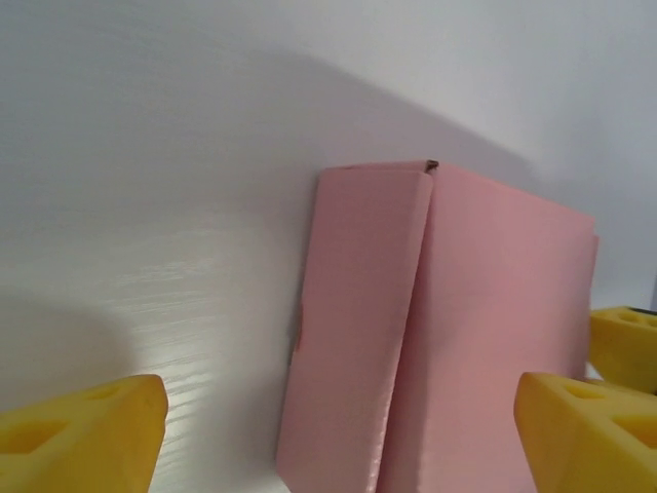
### What is the distance between the camera and pixel <259, 248>?
0.121 metres

### Is the camera more than 0.5 metres away from pixel <550, 174>? Return a boolean.
false

### Camera distance of pixel <379, 451>?
0.104 metres

### Does pixel <150, 459> sit beyond the 0.2 metres mark from the camera? Return a boolean.
false

